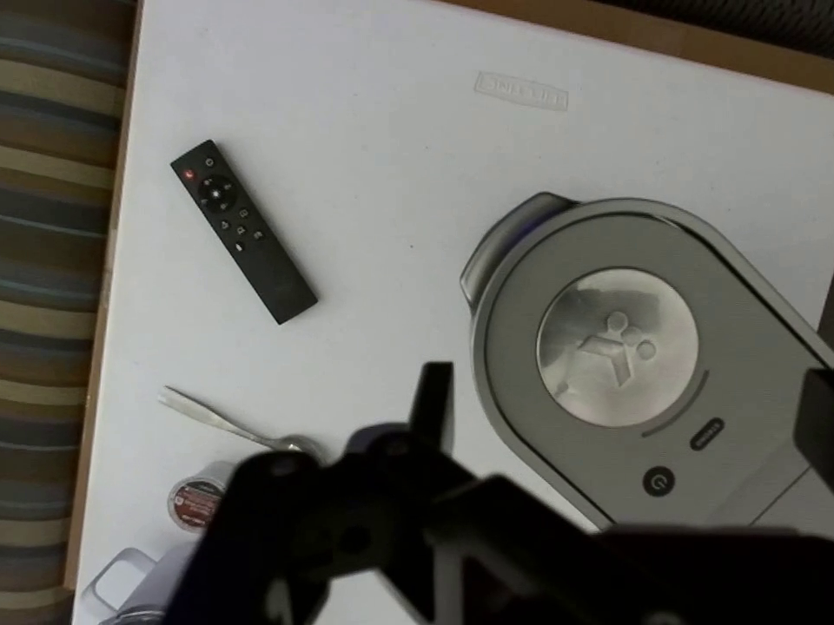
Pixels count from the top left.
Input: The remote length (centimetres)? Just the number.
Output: 15
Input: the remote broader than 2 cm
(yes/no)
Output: yes
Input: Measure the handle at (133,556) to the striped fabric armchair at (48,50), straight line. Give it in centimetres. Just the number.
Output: 44
